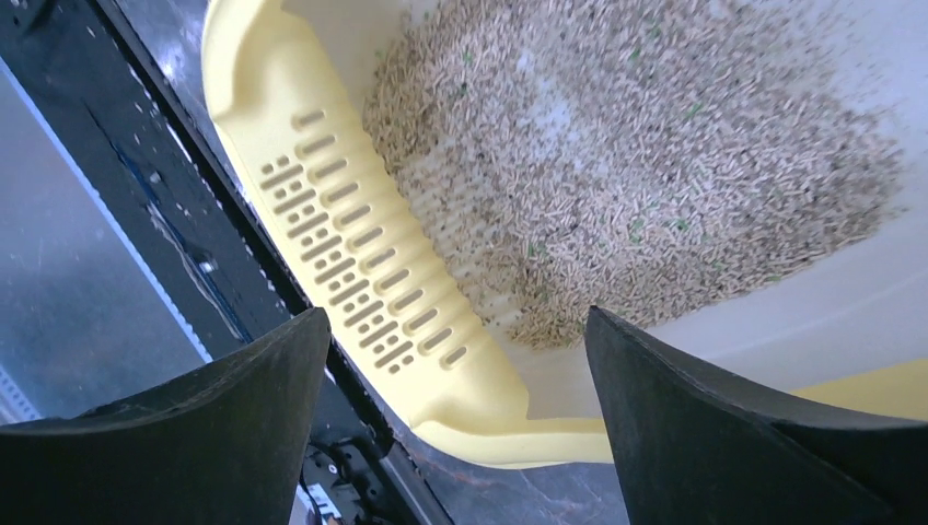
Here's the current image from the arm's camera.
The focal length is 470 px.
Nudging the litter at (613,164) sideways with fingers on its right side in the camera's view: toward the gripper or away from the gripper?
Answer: Toward the gripper.
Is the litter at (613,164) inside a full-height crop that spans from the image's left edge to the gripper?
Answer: No.
